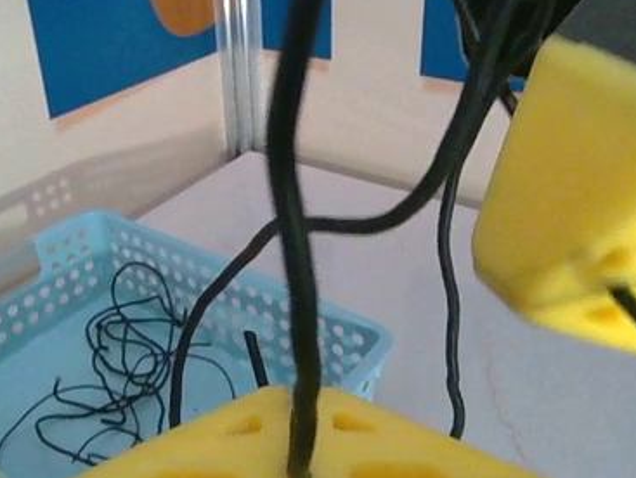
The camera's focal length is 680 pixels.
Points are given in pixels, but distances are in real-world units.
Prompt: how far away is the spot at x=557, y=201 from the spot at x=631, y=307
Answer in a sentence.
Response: The distance from the spot at x=631, y=307 to the spot at x=557, y=201 is 1.8 centimeters.

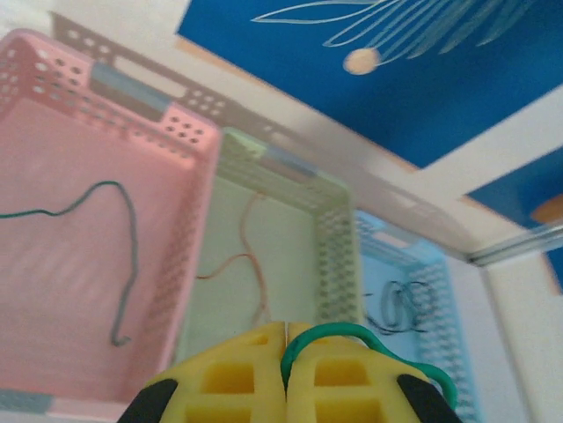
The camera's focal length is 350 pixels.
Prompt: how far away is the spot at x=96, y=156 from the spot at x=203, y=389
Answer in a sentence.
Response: The distance from the spot at x=203, y=389 to the spot at x=96, y=156 is 38.4 centimeters.

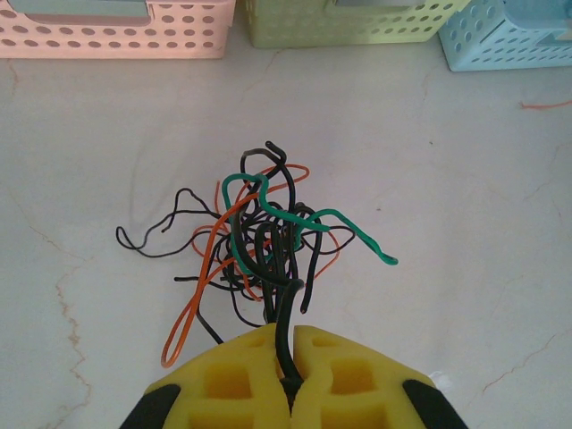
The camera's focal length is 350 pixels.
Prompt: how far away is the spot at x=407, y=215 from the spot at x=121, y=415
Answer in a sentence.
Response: The distance from the spot at x=121, y=415 to the spot at x=407, y=215 is 27.9 centimeters.

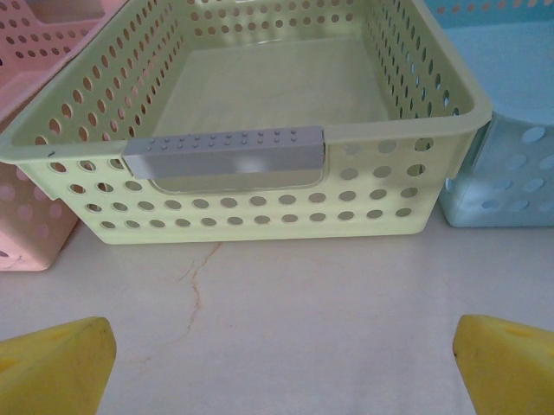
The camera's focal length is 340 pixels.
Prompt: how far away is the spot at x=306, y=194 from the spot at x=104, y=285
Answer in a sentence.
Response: The distance from the spot at x=104, y=285 to the spot at x=306, y=194 is 12.5 centimeters.

